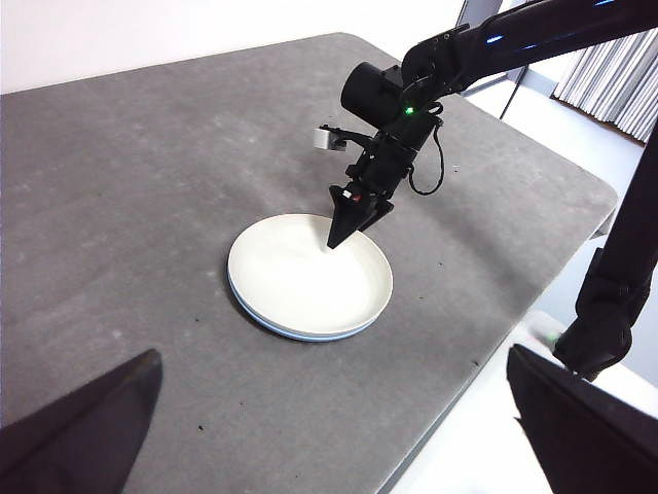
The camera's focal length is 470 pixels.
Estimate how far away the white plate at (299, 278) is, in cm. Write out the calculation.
True span: about 20.1 cm
Edge pixels: (232, 245), (383, 311)
Apparent span = sqrt((383 - 232)^2 + (311 - 245)^2) = 165 px
Depth = focal length * true span / apparent span = 470 * 20.1 / 165 = 57.3 cm
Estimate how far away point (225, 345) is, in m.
0.504
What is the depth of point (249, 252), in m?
0.583
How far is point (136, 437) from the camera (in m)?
0.110
